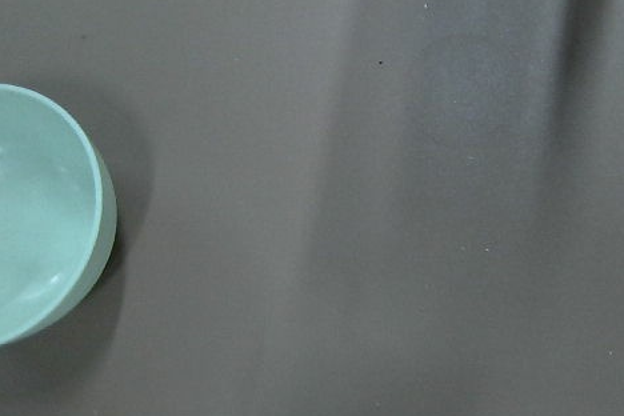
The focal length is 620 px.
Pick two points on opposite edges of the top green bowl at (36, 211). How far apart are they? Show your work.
Actual size ≈ 12.1 cm
Edge pixels: (35, 92), (35, 331)
Size in pixels = 331 - 92 = 239 px
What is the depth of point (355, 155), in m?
0.349
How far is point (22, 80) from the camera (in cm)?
37.4
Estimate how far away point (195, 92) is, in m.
0.363
